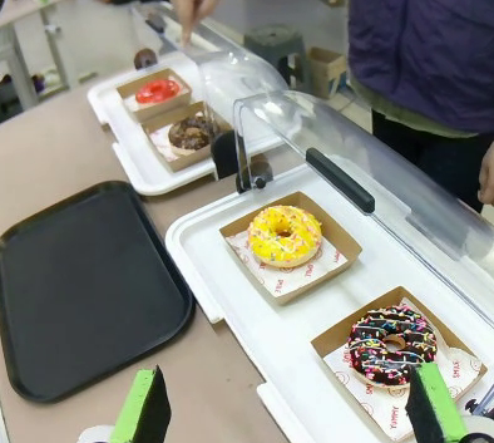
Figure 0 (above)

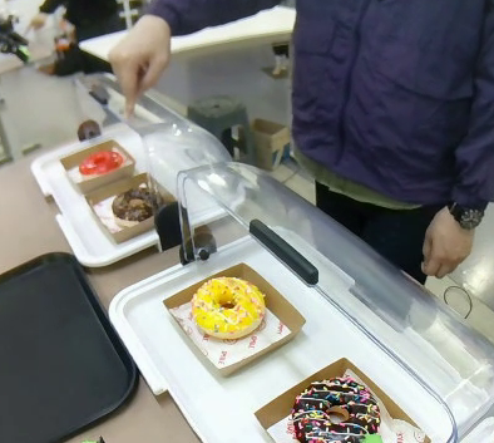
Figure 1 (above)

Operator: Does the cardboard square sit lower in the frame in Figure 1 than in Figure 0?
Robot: yes
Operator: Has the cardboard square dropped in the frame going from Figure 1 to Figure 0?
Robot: no
